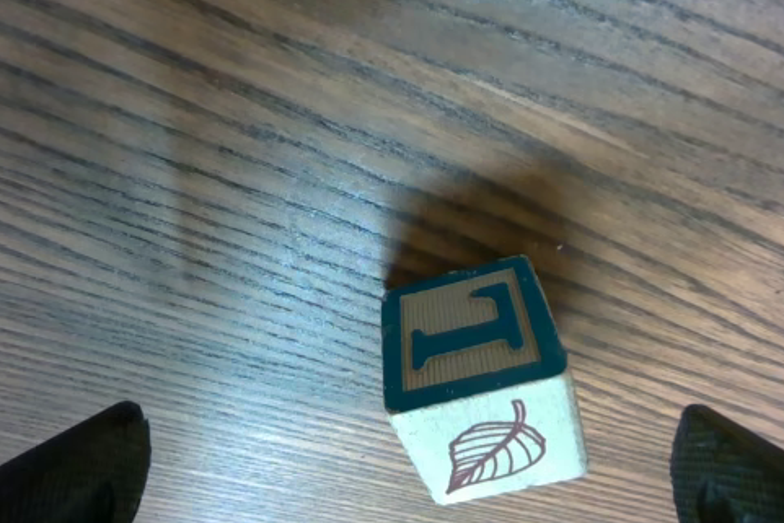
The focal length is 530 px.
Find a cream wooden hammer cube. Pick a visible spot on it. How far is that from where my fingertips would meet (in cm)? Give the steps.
Where the fingertips would meet: pixel (397, 433), depth: about 9.5 cm
Cream wooden hammer cube: pixel (478, 385), depth: about 8.3 cm
Ahead = object depth - fingertip depth = 8.3 - 9.5 = -1.2 cm
Right of the fingertips: about 1.3 cm
Down from the fingertips: about -1.2 cm
Total distance = sqrt(ahead^2 + right^2 + down^2) = sqrt((-1.2)^2 + 1.3^2 + (-1.2)^2) = 2.1 cm
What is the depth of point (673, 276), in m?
0.110
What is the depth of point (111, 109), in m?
0.085
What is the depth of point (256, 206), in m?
0.096
